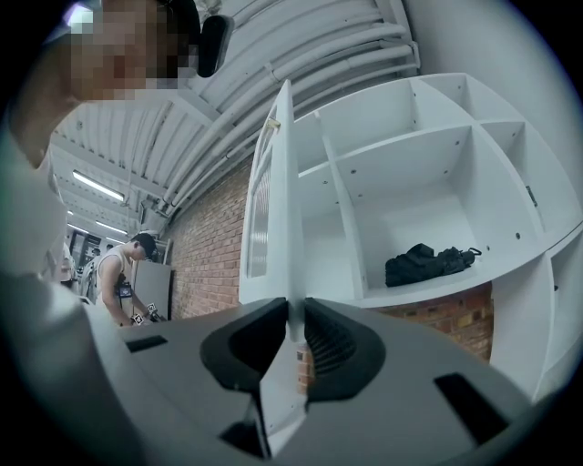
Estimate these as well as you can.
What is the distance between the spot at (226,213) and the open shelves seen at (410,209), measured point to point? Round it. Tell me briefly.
Looks like 1.26 metres.
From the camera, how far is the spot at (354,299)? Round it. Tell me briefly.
Maybe 0.20 metres.
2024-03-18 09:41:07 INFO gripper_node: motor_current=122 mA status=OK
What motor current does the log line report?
The log line reports a motor current of 122 mA.
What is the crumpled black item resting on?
It is lying on a shelf of the white cabinet.
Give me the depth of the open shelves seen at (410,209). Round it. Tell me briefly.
It's 0.38 metres away.
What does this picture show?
A fisheye view from a gripper holding the edge of an open white cabinet door, with white shelving ahead, a brick wall behind and people off to the left.
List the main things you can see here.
There is a white cabinet with an open door, a black bundle, black gripper jaws, a brick wall, ceiling pipes, strip lights and people.
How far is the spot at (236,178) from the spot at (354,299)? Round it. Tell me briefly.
I'd say 1.41 metres.
